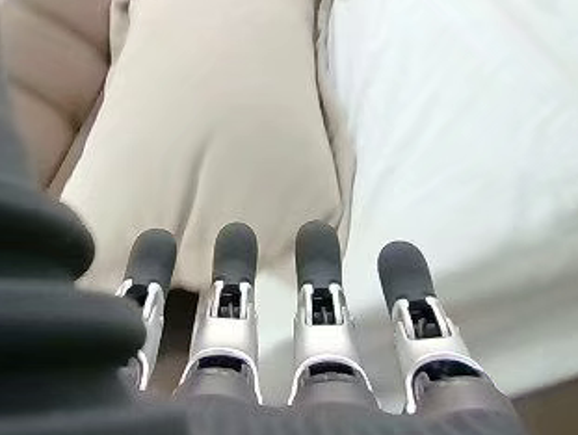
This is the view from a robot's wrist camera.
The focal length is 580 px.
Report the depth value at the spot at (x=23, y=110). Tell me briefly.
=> Measured from the camera, the spot at (x=23, y=110) is 32.8 inches away.
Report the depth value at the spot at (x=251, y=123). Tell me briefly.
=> Measured from the camera, the spot at (x=251, y=123) is 26.2 inches away.
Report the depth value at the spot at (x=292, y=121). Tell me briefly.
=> Measured from the camera, the spot at (x=292, y=121) is 26.4 inches away.
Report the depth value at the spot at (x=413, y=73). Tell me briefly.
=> Measured from the camera, the spot at (x=413, y=73) is 25.3 inches away.
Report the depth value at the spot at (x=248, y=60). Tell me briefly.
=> Measured from the camera, the spot at (x=248, y=60) is 29.4 inches away.
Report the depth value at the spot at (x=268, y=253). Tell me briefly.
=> Measured from the camera, the spot at (x=268, y=253) is 25.7 inches away.
